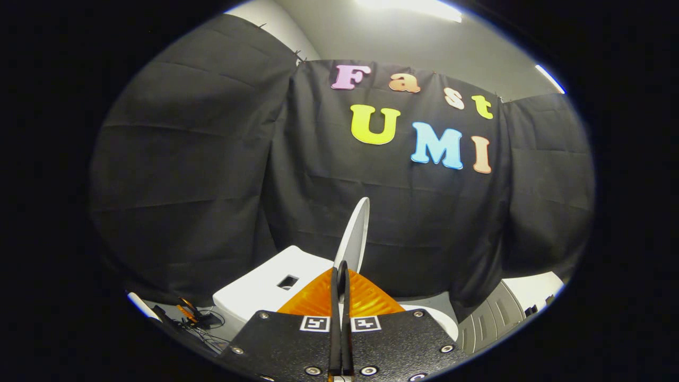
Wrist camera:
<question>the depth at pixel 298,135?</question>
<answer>Around 40.6 inches</answer>
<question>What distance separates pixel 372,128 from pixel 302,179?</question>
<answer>Around 23.0 inches</answer>
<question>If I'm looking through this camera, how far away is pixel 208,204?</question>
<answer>Around 26.1 inches</answer>
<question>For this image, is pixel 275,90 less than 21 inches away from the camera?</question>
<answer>Nope</answer>
